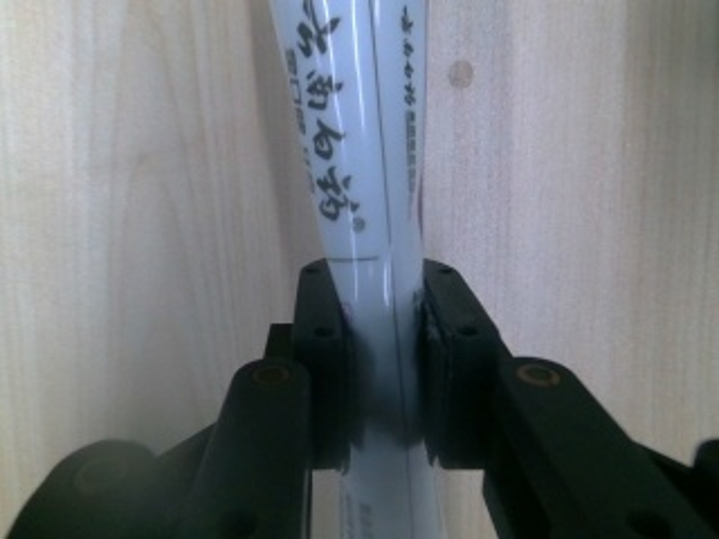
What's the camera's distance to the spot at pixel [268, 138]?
About 12.1 centimeters.
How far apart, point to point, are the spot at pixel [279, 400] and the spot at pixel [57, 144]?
Approximately 10.2 centimeters.
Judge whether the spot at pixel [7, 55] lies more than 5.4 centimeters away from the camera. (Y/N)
Y
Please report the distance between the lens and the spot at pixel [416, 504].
Estimated at 9.0 centimeters.
